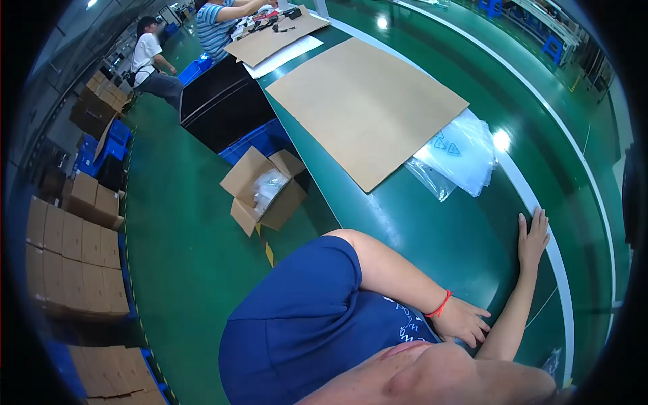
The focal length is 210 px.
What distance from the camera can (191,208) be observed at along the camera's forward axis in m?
1.37

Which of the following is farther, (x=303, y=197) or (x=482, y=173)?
(x=303, y=197)

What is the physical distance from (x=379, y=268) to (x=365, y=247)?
0.04 metres

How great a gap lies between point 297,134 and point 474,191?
44.0cm

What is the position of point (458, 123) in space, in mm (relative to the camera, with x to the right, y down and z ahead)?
(332, -179, 406)

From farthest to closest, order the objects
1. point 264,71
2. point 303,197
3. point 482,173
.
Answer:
point 303,197 → point 264,71 → point 482,173

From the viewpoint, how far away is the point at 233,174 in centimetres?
101.5

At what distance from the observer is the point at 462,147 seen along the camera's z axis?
1.271ft

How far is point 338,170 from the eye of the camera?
444 millimetres

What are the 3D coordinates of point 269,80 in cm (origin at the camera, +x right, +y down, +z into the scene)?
(-18.4, -39.6, 61.0)

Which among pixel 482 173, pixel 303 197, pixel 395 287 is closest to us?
pixel 395 287

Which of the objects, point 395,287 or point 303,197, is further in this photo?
point 303,197

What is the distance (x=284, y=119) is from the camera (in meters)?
0.53

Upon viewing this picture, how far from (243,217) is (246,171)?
24.1 centimetres

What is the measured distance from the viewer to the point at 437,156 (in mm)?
400

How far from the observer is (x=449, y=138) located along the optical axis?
403 mm

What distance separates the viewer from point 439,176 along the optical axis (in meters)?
0.39

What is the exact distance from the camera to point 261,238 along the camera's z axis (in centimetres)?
123.7

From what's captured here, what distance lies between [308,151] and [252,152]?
0.67 metres

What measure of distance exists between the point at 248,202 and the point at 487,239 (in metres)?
1.15

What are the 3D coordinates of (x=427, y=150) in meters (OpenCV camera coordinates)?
(0.228, -0.101, 0.409)

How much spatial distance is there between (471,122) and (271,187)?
41.58 inches
